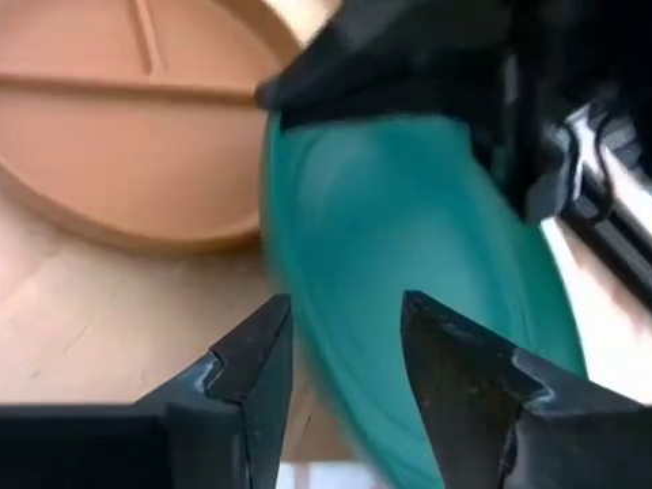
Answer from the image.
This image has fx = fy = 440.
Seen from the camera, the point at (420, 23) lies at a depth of 0.13 m.
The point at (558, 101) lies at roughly 0.15 m from the camera.
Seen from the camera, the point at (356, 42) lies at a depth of 0.14 m.
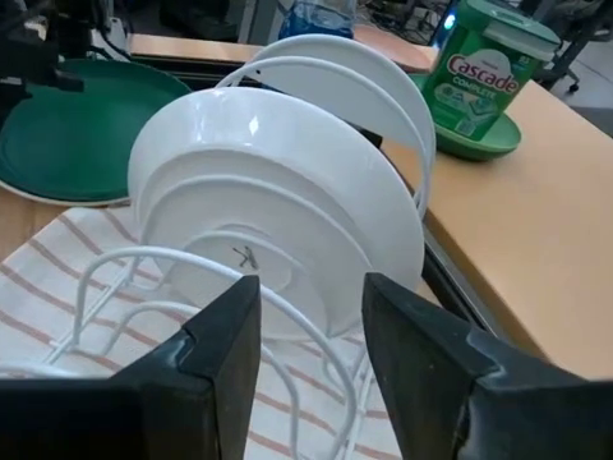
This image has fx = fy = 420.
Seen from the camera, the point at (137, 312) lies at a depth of 0.36 m.
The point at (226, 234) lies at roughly 0.27 m from the camera.
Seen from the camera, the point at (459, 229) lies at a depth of 0.59 m.
